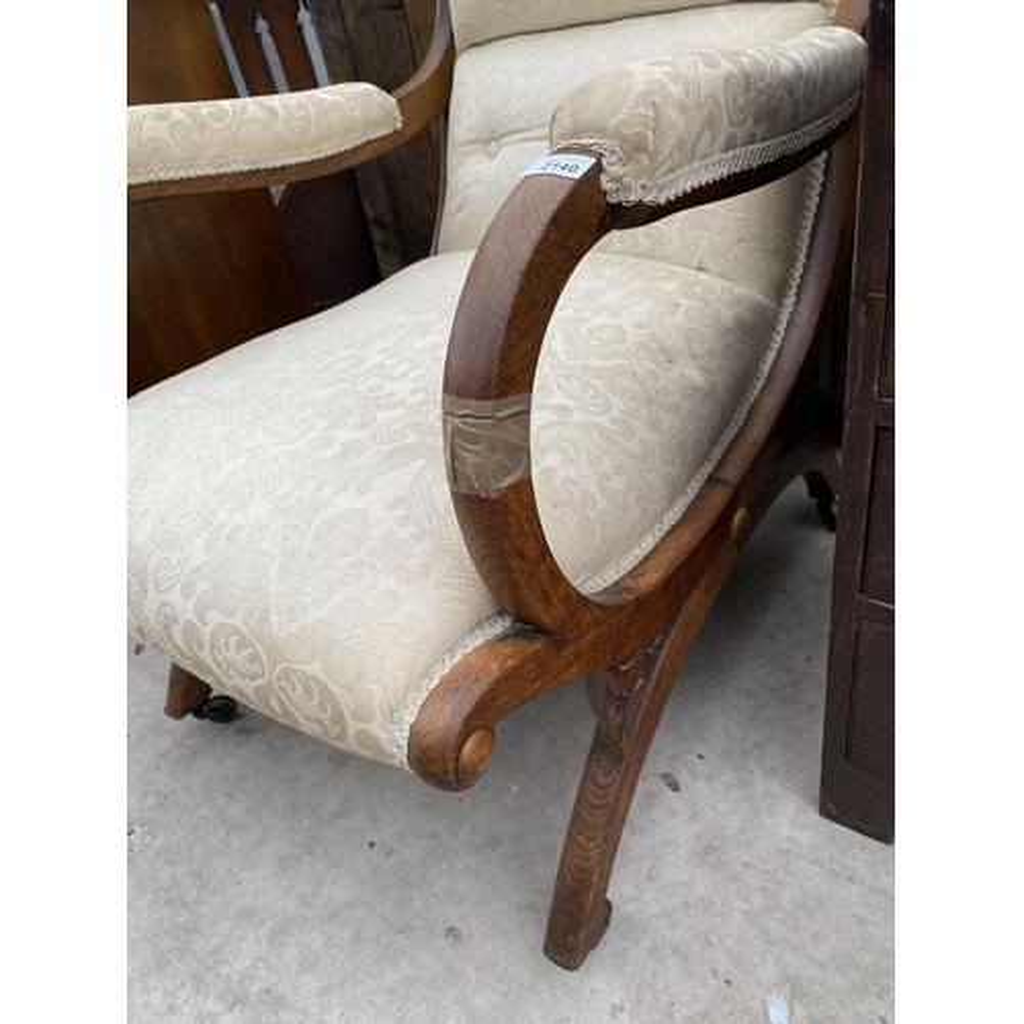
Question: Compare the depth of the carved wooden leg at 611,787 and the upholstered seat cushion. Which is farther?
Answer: carved wooden leg

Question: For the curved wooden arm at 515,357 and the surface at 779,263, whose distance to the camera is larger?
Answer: surface at 779,263

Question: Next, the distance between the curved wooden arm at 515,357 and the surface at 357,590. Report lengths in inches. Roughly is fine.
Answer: 8

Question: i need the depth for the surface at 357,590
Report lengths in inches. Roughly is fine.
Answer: 31

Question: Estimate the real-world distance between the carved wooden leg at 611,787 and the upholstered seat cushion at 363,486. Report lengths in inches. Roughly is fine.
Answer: 14

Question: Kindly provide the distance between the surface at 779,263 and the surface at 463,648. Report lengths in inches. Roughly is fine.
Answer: 21

